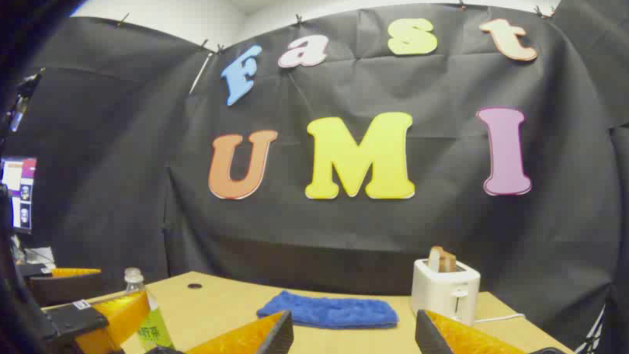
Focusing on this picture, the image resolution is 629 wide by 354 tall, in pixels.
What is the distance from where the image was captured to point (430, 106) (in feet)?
2.30

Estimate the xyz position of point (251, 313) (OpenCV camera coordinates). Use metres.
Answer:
(-0.176, 0.385, 0.559)

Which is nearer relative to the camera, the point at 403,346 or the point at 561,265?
the point at 403,346

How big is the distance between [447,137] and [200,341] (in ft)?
2.78

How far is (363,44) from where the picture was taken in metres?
0.89

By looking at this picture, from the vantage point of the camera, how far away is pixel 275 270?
805mm

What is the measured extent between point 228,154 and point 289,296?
65.8 cm

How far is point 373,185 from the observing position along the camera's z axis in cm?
71.6

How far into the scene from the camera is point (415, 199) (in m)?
0.66

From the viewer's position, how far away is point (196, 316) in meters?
0.51

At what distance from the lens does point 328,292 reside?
2.379 ft

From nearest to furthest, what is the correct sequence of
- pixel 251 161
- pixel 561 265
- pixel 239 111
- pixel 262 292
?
pixel 561 265
pixel 262 292
pixel 251 161
pixel 239 111

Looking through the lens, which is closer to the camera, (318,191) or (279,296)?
(279,296)

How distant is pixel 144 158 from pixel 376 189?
108.4 centimetres

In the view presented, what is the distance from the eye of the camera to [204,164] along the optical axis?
1.05 meters

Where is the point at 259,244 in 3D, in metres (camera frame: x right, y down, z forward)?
(-0.191, 0.250, 0.834)

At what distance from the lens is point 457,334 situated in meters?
0.08

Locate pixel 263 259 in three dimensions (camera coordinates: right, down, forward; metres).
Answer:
(-0.181, 0.311, 0.825)

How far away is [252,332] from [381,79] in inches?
34.95

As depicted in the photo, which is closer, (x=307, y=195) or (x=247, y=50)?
(x=307, y=195)

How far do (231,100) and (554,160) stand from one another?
4.140 feet

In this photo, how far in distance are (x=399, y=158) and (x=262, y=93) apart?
673mm

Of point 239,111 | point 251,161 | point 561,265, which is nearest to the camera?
point 561,265
